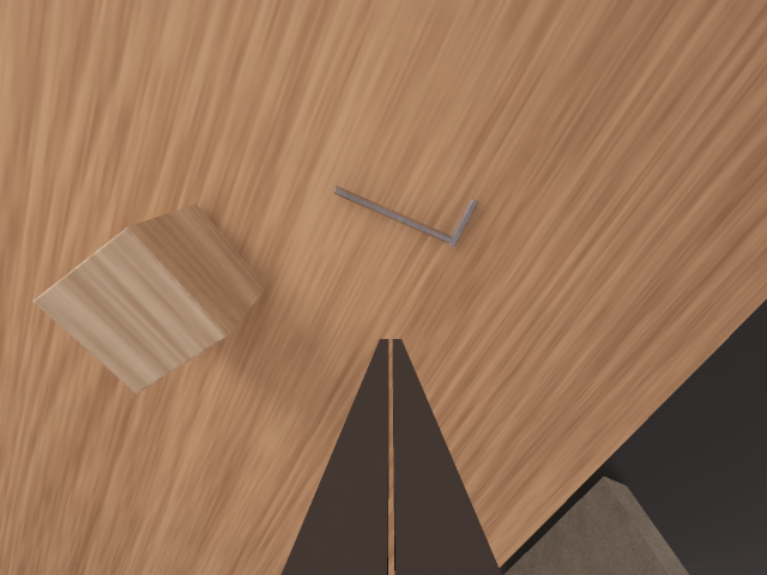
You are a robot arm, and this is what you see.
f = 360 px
**Question:** How far is it, along the gripper's heading, from the fingertips to the block, in cm? Return JSON.
**Answer:** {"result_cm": 2.7}

**Question:** How far is the hex key from my fingertips, in cm? Return JSON.
**Answer:** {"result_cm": 7.8}

**Question:** sideways + vertical offset from gripper axis to the block
Report lengths in cm. Return JSON. Count right and up as positive.
**Answer:** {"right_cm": -8.5, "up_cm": 0.3}

**Question:** Pixel <101, 288> within 6 cm of the fingers' ends? Return JSON.
**Answer:** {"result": false}

**Question:** My camera shows pixel <551, 209>; should I move up or down in this frame to point straight at it? Return JSON.
**Answer:** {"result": "up"}

**Question:** Using the camera on my hand, how far up or down is pixel <397, 210> from where I point, in cm? Return JSON. Count up as positive.
**Answer:** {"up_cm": 2.4}

**Question:** Estimate the left/right move needed to align the gripper with pixel <397, 210>. Report lengths in cm. Return JSON. Count right as positive.
**Answer:** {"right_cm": 0.3}

